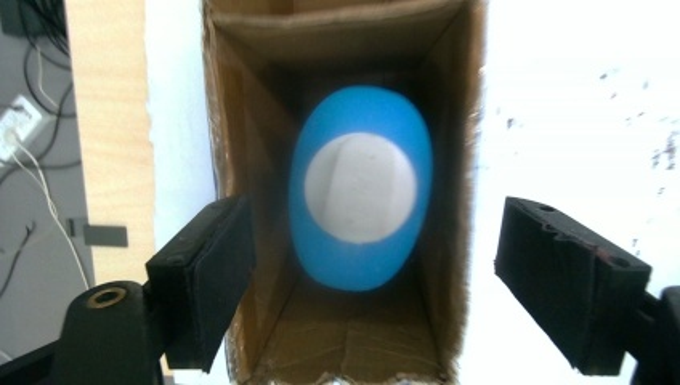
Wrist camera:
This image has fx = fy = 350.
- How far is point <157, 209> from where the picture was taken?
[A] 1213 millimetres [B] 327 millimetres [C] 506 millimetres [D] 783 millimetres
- B
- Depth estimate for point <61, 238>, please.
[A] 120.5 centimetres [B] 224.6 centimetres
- A
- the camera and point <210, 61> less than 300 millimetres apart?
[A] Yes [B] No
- A
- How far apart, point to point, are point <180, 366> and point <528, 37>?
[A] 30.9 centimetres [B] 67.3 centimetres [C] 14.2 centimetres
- A
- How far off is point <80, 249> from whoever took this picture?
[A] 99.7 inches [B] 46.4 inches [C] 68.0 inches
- B
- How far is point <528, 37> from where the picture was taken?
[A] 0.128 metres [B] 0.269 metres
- B
